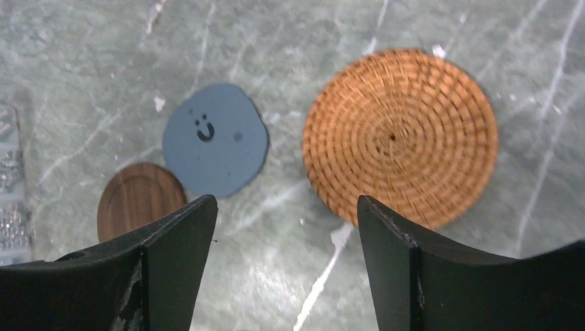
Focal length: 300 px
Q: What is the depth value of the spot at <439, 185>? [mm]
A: 163
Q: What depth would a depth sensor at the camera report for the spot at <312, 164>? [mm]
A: 190
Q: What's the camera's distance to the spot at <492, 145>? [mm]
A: 156
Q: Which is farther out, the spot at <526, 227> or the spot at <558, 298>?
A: spot at <526, 227>
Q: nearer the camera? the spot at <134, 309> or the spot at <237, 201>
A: spot at <134, 309>
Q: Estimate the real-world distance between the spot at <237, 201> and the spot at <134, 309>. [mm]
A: 134
